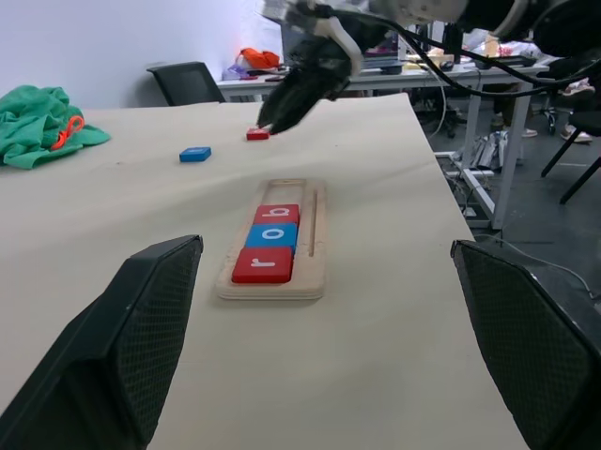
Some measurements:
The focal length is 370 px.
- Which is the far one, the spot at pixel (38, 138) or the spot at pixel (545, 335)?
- The spot at pixel (38, 138).
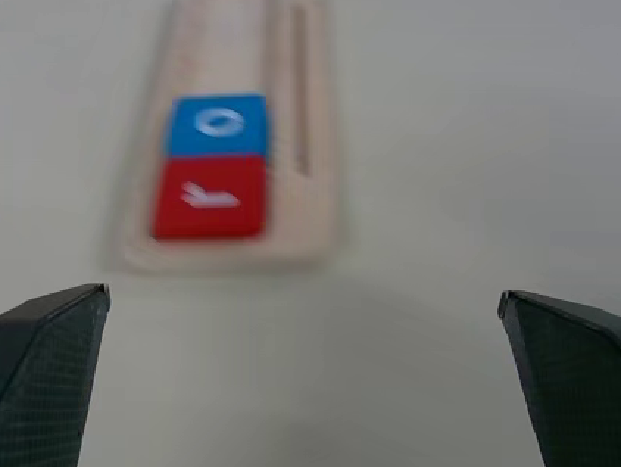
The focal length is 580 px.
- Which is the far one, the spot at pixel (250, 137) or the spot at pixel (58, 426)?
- The spot at pixel (250, 137).
